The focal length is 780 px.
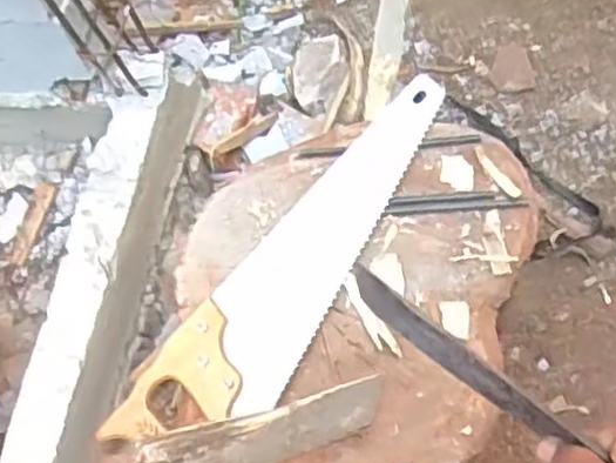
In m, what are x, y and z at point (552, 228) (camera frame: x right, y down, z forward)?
(0.420, -0.005, 1.338)

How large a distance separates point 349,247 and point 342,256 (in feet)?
0.039

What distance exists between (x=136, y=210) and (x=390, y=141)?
20.21 inches

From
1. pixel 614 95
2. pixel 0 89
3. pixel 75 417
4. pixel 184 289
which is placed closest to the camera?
pixel 184 289

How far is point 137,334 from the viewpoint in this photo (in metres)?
1.284

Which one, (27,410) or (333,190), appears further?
(27,410)

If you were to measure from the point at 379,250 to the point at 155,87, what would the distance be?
563mm

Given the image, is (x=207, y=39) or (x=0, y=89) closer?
(x=0, y=89)

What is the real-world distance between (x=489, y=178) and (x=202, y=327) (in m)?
0.327

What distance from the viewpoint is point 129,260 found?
1204 millimetres

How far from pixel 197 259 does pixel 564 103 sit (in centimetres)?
87.2

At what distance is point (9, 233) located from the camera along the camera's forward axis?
136.4 cm

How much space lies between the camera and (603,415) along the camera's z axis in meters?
1.277

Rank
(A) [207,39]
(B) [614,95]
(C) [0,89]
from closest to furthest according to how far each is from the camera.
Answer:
(C) [0,89], (B) [614,95], (A) [207,39]

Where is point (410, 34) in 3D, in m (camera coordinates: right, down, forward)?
(0.192, -0.370, 1.479)

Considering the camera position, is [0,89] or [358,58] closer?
[0,89]

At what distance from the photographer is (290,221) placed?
787 millimetres

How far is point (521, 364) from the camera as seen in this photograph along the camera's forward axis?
1.287 metres

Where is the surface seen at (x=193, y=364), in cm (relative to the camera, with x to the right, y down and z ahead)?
(-10.9, 12.6, 74.1)

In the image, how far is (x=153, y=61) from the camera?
3.924 feet

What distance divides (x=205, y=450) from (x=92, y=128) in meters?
0.990

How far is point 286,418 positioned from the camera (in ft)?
1.878

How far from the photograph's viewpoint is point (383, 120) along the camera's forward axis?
81.5cm
